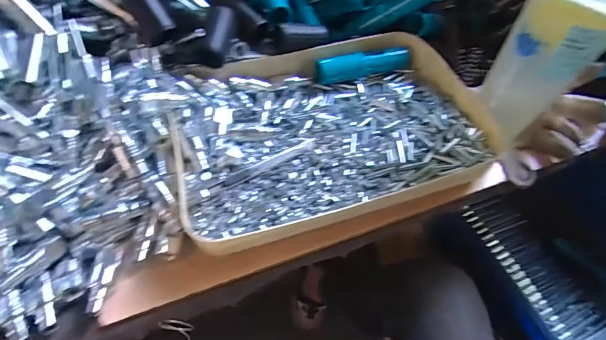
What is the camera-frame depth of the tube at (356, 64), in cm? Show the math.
Edges: (315, 73), (409, 57)
Actual size across the line of sight ≈ 12.0 cm
Size in the image = sqrt((409 - 315)^2 + (73 - 57)^2) = 95 px
Focal length ≈ 370 px
Depth = focal length * actual size / size in the image = 370 * 12.0 / 95 = 46.7 cm
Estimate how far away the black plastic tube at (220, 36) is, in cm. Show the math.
Edges: (224, 5), (212, 67)
Actual size across the line of sight ≈ 6.8 cm
Size in the image = sqrt((224 - 212)^2 + (67 - 5)^2) = 63 px
Depth = focal length * actual size / size in the image = 370 * 6.8 / 63 = 39.9 cm
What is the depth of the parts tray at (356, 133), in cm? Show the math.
Edges: (176, 184), (498, 127)
Actual size across the line of sight ≈ 35.8 cm
Size in the image = sqrt((498 - 176)^2 + (184 - 127)^2) = 327 px
Depth = focal length * actual size / size in the image = 370 * 35.8 / 327 = 40.5 cm
